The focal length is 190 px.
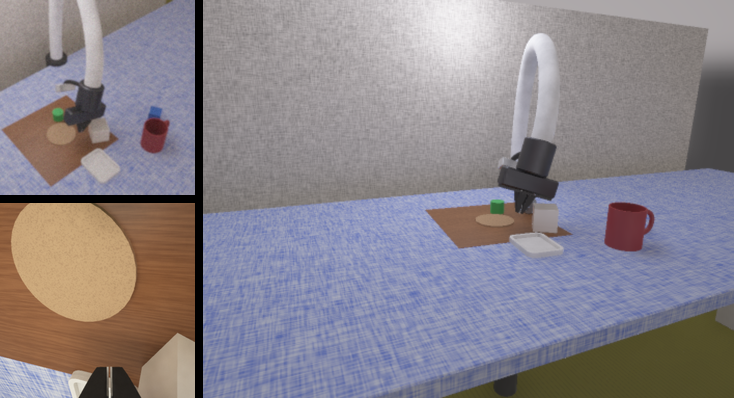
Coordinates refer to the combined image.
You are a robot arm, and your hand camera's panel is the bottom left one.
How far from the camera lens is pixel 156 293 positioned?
12.0cm

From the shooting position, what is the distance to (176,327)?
0.427 ft

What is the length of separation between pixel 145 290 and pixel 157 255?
26 mm

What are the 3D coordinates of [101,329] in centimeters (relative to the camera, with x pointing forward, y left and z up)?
(15.7, -0.4, -2.4)

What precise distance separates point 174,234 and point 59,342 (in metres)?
0.142

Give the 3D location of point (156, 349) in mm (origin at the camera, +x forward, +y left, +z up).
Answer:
(149, -47, -39)

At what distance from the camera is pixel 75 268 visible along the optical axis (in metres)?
0.126

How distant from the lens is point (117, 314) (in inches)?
5.58

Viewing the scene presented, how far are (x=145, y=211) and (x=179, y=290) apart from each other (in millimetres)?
51

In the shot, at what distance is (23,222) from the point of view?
120mm

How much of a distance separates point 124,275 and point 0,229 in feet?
0.308

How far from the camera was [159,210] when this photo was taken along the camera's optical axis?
93mm

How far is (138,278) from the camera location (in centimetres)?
11.9

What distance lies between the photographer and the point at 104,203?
0.330 ft
